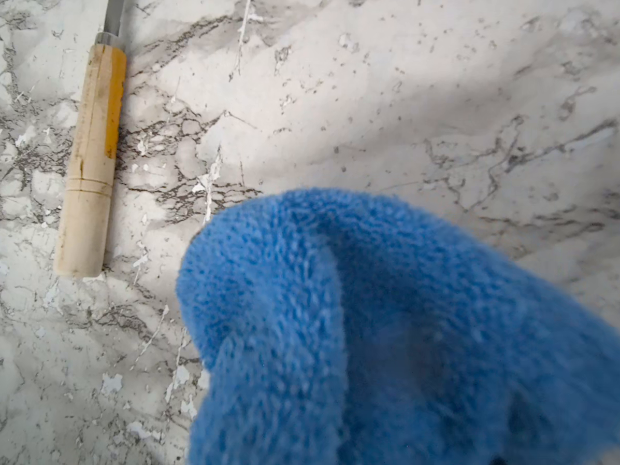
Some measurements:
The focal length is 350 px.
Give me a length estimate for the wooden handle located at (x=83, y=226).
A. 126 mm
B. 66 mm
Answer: A.
